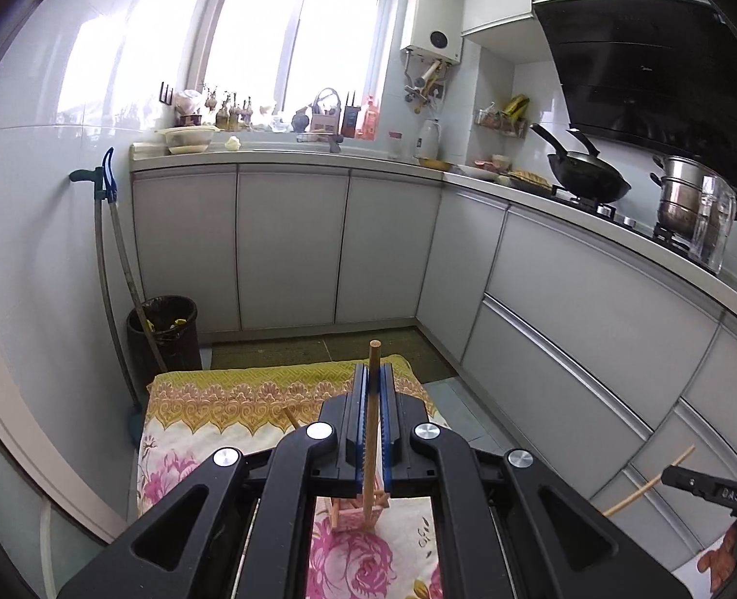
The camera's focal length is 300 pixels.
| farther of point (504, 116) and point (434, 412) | Point (504, 116) |
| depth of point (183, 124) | 43.4 in |
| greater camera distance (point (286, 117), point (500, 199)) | Point (286, 117) |
